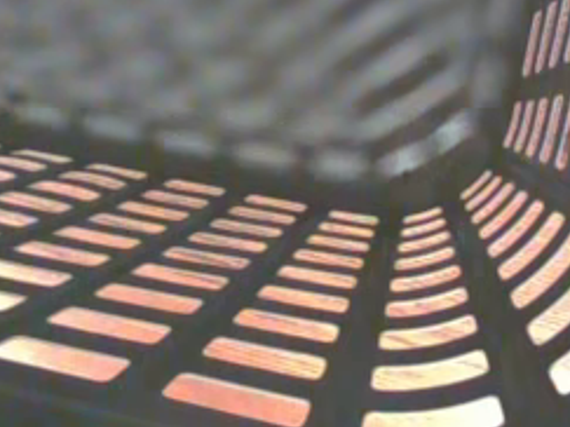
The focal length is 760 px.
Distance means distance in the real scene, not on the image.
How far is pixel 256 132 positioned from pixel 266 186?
2.5 centimetres

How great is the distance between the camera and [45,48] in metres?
0.364

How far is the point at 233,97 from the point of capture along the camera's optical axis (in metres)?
0.347

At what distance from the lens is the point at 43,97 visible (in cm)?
36.7

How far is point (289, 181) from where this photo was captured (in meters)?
0.346

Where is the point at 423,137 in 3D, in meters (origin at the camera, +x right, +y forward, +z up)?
(0.061, 0.331, 0.033)

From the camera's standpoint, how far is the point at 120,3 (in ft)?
1.161

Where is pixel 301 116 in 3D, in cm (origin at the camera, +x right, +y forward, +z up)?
(0.8, 34.2, 4.3)

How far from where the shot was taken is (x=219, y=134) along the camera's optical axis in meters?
0.350

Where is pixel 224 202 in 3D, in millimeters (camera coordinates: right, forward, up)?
(-26, 326, 4)

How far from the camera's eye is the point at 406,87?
1.085 ft

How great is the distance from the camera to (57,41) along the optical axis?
1.188 ft

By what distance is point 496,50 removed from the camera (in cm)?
32.1

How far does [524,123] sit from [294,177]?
0.104m
